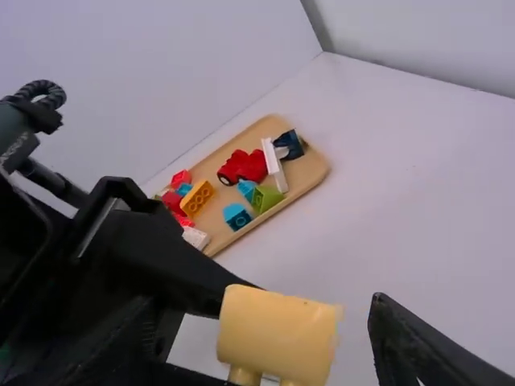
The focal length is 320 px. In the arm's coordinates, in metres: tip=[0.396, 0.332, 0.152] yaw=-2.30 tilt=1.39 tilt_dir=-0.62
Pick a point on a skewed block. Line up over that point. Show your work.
Skewed block: pixel (279, 335)
Going straight down, the gripper lands at: (260, 312)
Error right in the image ≈ 0.007 m
Error up in the image ≈ -0.010 m
Image right, in the arm's axes = (cos(yaw), sin(yaw)) = (cos(-2.30), sin(-2.30)) = (-0.666, -0.746)
Image up, in the arm's axes = (-sin(yaw), cos(yaw)) = (0.746, -0.666)
Move = error right · image right + error up · image up = 0.007 · (-0.666, -0.746) + (-0.010) · (0.746, -0.666) = (-0.012, 0.001) m
Goal = tip + move = (0.396, 0.332) + (-0.012, 0.001) = (0.384, 0.333) m
Length of the move = √((-0.012)² + 0.001²) = 0.012 m
Lined up before moving (within 0.02 m)? 0.012 < 0.02, so yes
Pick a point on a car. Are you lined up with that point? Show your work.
Car: pixel (247, 166)
Going straight down, the gripper lands at: (260, 312)
Error right in the image ≈ -0.105 m
Error up in the image ≈ 0.356 m
Image right, in the arm's axes = (cos(yaw), sin(yaw)) = (cos(-2.30), sin(-2.30)) = (-0.666, -0.746)
Image up, in the arm's axes = (-sin(yaw), cos(yaw)) = (0.746, -0.666)
Move = error right · image right + error up · image up = -0.105 · (-0.666, -0.746) + 0.356 · (0.746, -0.666) = (0.336, -0.159) m
Goal = tip + move = (0.396, 0.332) + (0.336, -0.159) = (0.732, 0.173) m
Length of the move = √(0.336² + (-0.159)²) = 0.372 m
Lined up (within 0.02 m)? 0.372 ≥ 0.02, so no
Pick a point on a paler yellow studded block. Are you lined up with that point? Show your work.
Paler yellow studded block: pixel (203, 190)
Going straight down, the gripper lands at: (260, 312)
Error right in the image ≈ -0.194 m
Error up in the image ≈ 0.361 m
Image right, in the arm's axes = (cos(yaw), sin(yaw)) = (cos(-2.30), sin(-2.30)) = (-0.666, -0.746)
Image up, in the arm's axes = (-sin(yaw), cos(yaw)) = (0.746, -0.666)
Move = error right · image right + error up · image up = -0.194 · (-0.666, -0.746) + 0.361 · (0.746, -0.666) = (0.399, -0.096) m
Goal = tip + move = (0.396, 0.332) + (0.399, -0.096) = (0.795, 0.236) m
Length of the move = √(0.399² + (-0.096)²) = 0.410 m
Lined up (within 0.02 m)? 0.410 ≥ 0.02, so no
